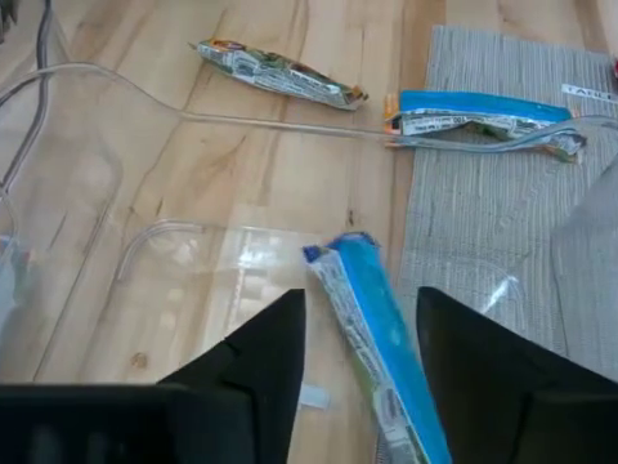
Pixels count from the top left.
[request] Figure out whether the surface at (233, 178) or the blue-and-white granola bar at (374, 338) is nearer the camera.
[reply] blue-and-white granola bar at (374, 338)
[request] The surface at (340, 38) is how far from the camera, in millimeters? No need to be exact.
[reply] 338
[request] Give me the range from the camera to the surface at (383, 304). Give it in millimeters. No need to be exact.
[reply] 211
